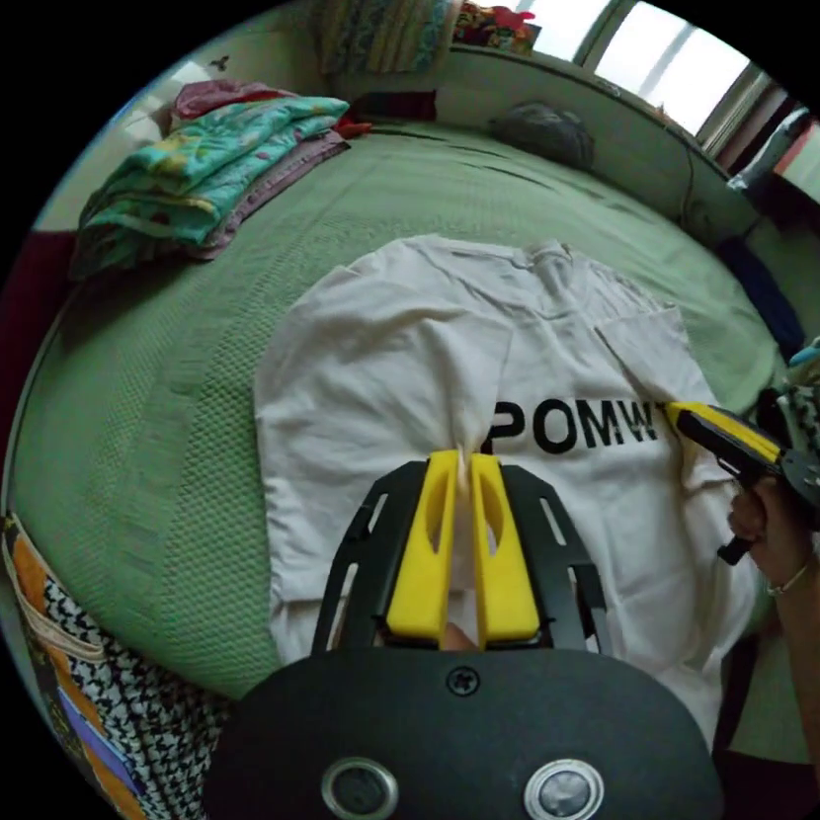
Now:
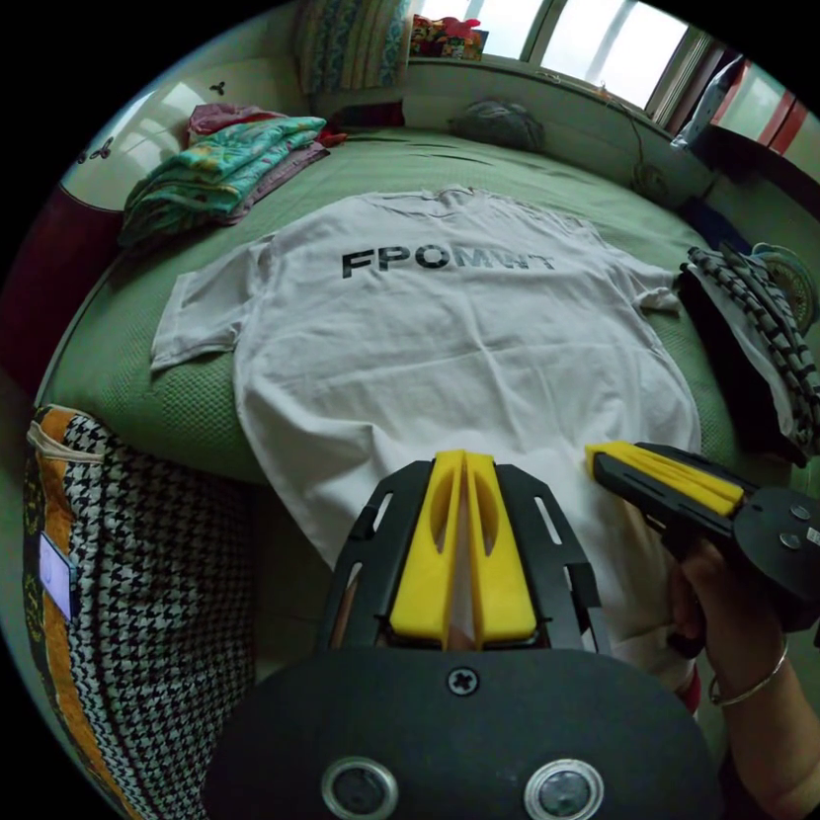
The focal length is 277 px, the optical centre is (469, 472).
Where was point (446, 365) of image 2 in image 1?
hidden
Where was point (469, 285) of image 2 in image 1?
[603, 487]
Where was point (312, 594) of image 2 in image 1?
hidden
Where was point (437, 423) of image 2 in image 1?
hidden
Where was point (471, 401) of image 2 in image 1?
hidden
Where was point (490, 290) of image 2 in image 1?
[624, 495]
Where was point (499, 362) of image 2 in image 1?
[626, 615]
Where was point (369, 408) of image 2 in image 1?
hidden
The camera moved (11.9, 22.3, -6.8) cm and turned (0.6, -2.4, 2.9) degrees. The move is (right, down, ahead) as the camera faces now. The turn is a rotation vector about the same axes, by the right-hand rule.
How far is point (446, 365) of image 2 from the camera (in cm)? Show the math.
Match in image 1: hidden, so can't triangulate
Depth by eye ≈ 24.8 cm
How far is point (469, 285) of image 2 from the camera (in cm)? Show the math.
Match in image 1: (603, 487)
Lens distortion: too large to triangulate
Depth by eye ≈ 27.6 cm
